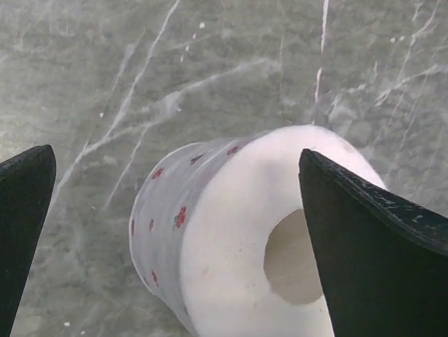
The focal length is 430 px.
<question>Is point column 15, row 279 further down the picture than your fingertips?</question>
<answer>Yes</answer>
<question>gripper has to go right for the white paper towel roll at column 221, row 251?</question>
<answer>Yes</answer>
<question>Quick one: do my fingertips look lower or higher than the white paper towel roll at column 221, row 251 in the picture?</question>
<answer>Higher</answer>
